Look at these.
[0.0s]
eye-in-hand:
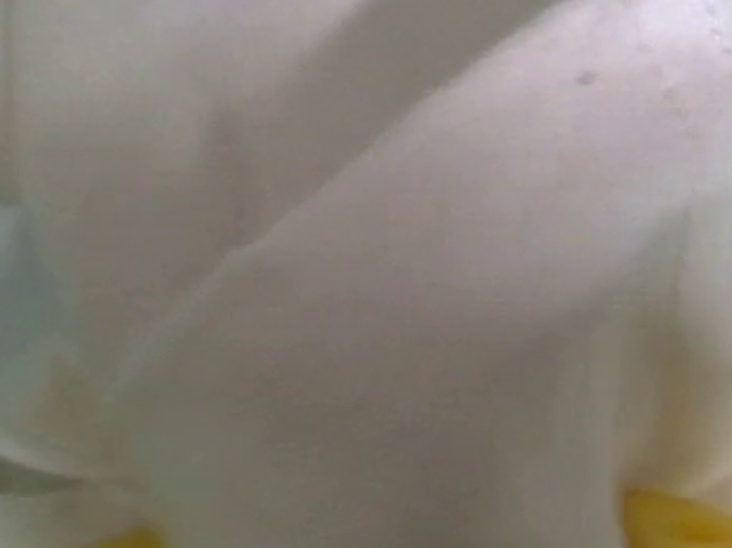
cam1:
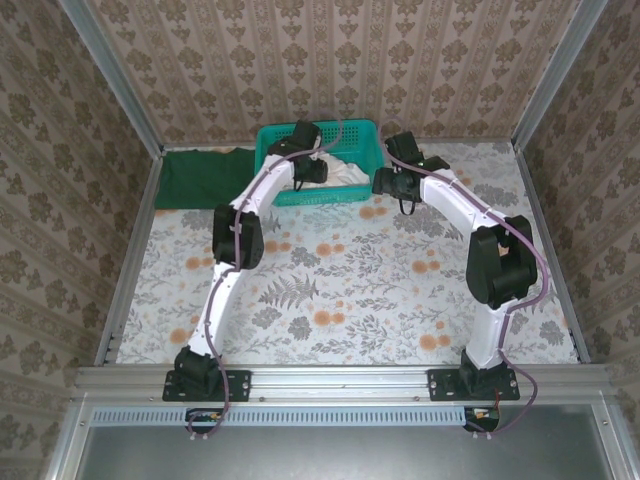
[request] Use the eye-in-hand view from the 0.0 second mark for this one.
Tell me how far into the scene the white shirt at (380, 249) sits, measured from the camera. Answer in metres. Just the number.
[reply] 0.070
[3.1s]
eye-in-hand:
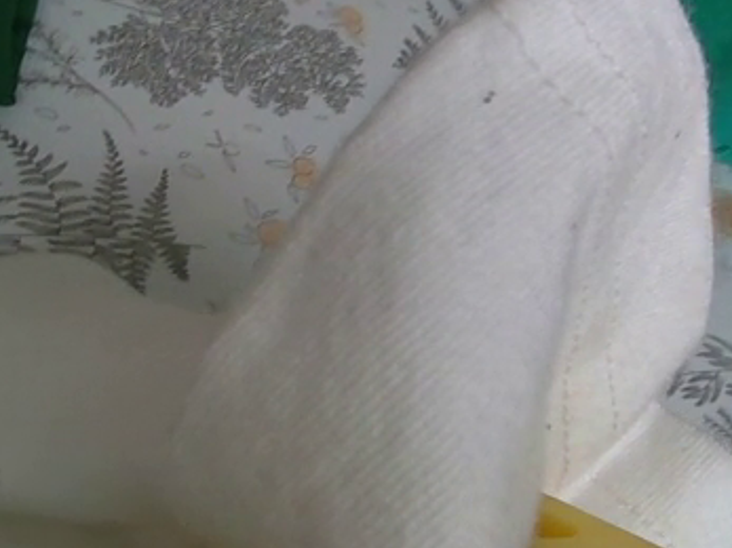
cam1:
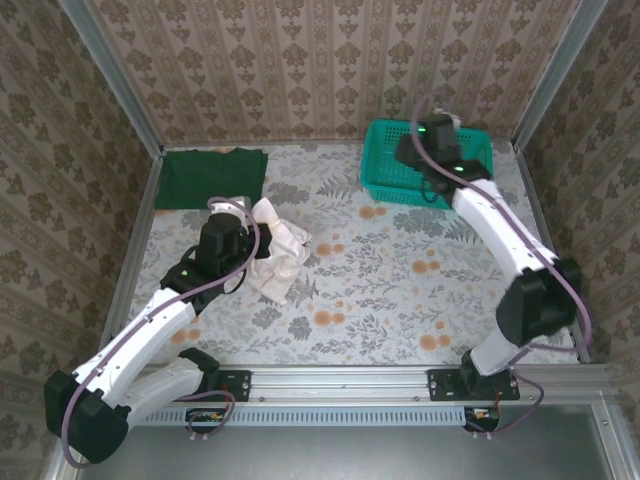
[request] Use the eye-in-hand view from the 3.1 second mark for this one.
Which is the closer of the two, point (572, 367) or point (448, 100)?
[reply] point (448, 100)
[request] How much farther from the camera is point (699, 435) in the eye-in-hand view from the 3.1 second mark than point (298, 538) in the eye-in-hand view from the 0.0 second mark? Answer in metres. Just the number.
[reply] 0.034
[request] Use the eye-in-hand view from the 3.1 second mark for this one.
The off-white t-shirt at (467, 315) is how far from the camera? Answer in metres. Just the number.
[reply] 0.057
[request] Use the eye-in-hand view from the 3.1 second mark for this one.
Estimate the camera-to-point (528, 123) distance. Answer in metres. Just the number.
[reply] 0.060
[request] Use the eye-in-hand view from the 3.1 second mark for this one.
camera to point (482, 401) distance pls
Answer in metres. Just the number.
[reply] 0.057
